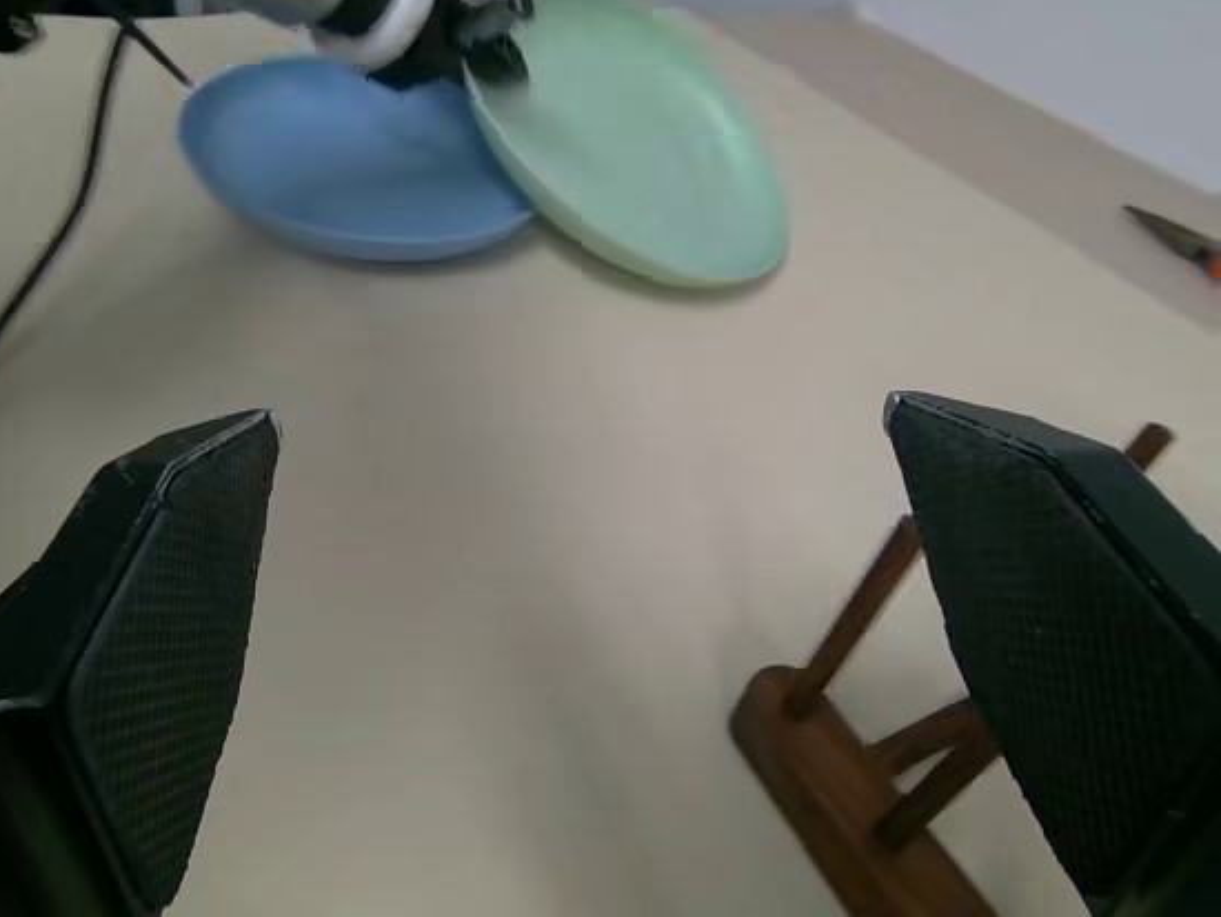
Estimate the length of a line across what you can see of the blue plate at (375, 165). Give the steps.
Physical span ≈ 16.7 cm
Edge pixels: (181, 130), (523, 193)
Apparent span = √((523 − 181)² + (193 − 130)²) = 348 px
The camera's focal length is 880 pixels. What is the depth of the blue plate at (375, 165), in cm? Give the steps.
Distance from the camera = focal length × physical span / apparent span = 880 × 16.7 / 348 = 42.2 cm
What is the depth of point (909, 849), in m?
0.212
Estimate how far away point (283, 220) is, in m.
0.370
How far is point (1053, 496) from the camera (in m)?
0.072
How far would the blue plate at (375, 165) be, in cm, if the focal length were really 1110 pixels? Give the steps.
Distance from the camera = focal length × physical span / apparent span = 1110 × 16.7 / 348 = 53.3 cm
